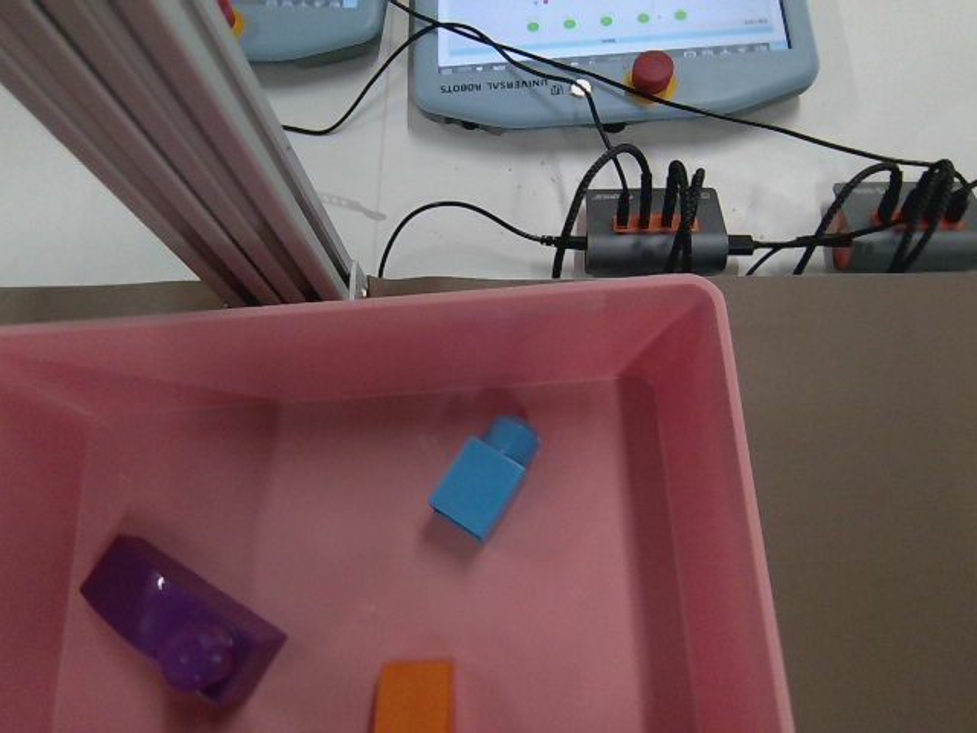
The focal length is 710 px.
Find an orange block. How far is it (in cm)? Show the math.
Pixel: (415, 691)
Edge pixels: (377, 696), (452, 696)
Span in the image = 452 - 377 = 75 px
Real span ~ 3.3 cm
Depth = focal length * real span / span in the image = 710 * 3.3 / 75 = 31.2 cm
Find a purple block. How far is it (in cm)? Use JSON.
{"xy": [211, 648], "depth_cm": 29.4}
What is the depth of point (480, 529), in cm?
31.7
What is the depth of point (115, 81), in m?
0.21
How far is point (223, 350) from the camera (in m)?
0.31
